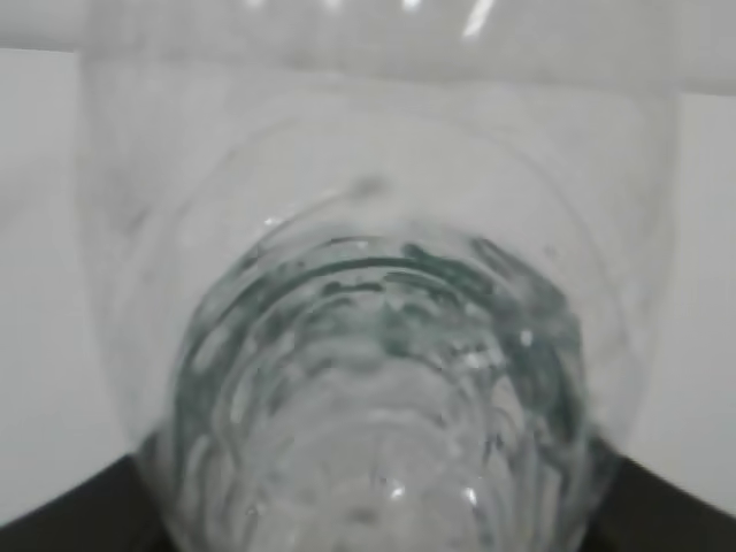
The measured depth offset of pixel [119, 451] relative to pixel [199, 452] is 0.117m.
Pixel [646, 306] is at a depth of 0.239m.
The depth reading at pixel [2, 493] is 0.190m.
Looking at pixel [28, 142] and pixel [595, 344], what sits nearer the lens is pixel [595, 344].
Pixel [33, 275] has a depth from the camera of 0.275m.
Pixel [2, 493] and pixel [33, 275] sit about 0.117m from each other.
